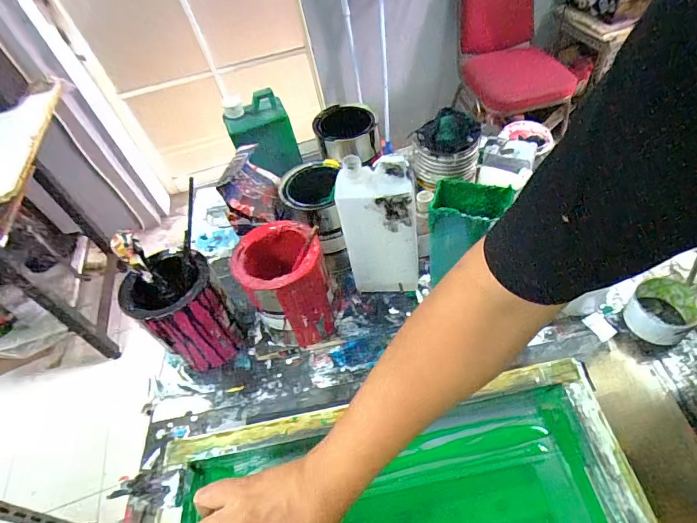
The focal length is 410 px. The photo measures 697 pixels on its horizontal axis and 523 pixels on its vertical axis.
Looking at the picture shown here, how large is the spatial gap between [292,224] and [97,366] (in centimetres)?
149.8

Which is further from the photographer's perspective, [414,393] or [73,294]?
[73,294]

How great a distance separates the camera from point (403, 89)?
89.25 inches

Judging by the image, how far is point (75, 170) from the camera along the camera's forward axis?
179.5cm

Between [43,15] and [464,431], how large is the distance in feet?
6.319

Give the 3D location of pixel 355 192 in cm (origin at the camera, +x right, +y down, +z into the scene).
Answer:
(1.0, -8.1, 48.7)

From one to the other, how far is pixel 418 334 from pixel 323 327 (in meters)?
0.272

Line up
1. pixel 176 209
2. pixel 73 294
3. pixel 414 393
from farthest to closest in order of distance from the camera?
pixel 176 209
pixel 73 294
pixel 414 393

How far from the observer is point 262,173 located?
0.623 m

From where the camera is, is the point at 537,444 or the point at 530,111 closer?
the point at 537,444

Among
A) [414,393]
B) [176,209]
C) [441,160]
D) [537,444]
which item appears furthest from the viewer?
[176,209]

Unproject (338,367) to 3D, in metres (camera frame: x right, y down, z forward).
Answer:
(-0.012, 0.148, 0.581)

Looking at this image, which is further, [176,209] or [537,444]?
[176,209]

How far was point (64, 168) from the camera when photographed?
5.736 ft

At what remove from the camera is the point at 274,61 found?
2.074m

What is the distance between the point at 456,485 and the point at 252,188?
0.465 metres

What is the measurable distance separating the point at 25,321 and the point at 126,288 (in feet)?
4.338

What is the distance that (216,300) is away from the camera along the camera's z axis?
0.549m

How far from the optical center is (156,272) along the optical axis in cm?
56.4

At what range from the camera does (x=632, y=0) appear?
1.596 metres

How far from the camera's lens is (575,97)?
1.708 meters

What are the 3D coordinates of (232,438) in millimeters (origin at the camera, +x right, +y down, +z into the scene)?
(-133, 207, 501)

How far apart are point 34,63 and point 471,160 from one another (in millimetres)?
1627
